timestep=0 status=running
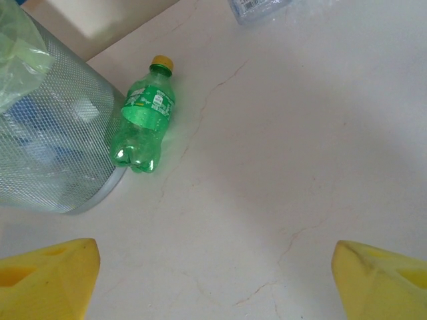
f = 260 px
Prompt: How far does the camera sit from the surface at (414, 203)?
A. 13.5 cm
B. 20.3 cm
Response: B

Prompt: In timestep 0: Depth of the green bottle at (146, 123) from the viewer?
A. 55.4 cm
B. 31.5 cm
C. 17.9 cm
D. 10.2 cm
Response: B

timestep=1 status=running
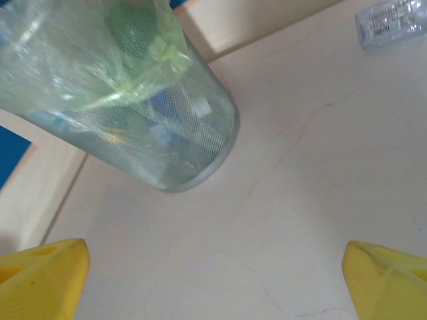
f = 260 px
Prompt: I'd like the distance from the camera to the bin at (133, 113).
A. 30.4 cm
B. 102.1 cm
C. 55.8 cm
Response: A

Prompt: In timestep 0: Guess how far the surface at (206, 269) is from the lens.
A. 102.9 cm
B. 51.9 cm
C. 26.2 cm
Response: C

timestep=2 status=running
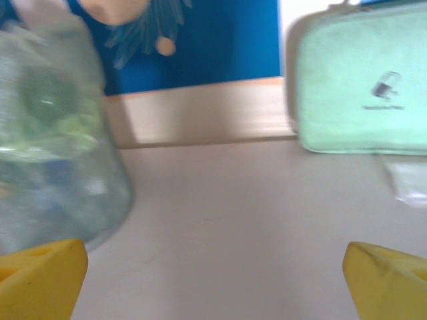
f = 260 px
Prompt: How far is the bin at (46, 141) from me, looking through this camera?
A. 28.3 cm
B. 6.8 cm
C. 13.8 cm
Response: A

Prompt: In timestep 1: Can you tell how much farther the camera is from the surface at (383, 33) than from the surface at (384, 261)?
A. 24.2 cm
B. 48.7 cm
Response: A

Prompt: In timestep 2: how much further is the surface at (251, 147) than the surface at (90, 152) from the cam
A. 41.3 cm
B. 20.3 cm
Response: B

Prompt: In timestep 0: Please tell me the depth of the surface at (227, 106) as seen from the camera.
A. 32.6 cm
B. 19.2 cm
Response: A

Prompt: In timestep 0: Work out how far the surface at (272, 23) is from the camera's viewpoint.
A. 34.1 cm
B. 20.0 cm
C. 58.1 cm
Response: A

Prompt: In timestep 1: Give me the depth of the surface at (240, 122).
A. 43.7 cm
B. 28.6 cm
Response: A

